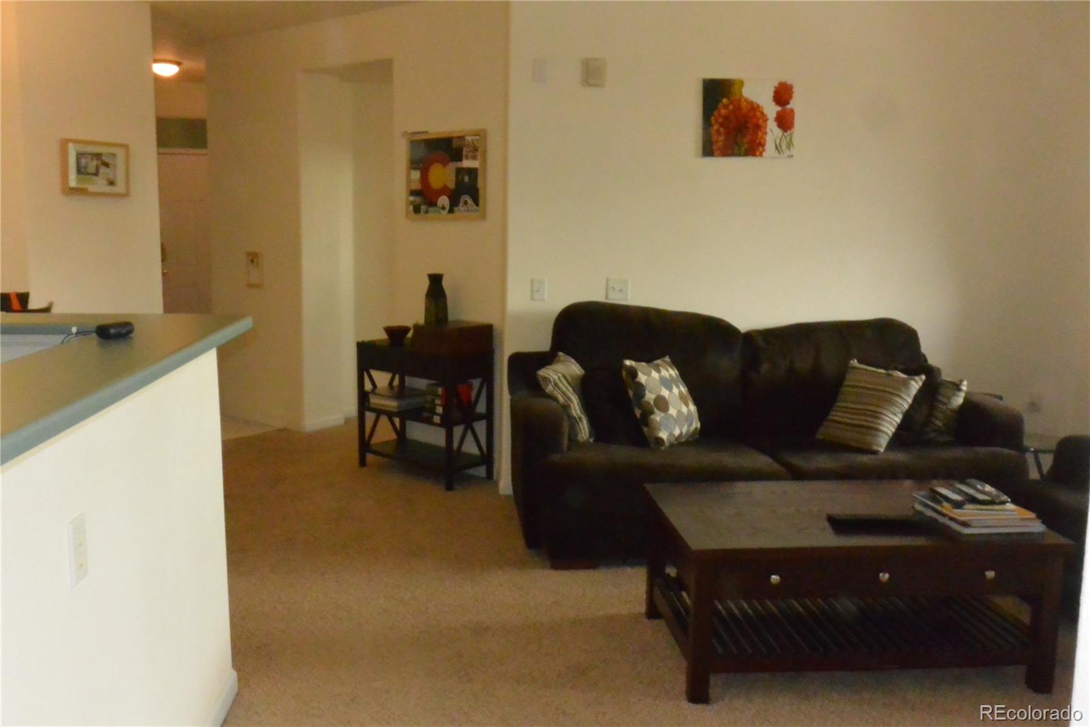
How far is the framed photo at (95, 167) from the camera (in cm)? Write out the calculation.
Edges: (61, 168), (129, 168)
Real size ≈ 34.8 cm
Size in pixels = 129 - 61 = 68 px
Focal length ≈ 1000 px
Distance from the camera = focal length × real size / size in pixels = 1000 × 34.8 / 68 = 511.8 cm
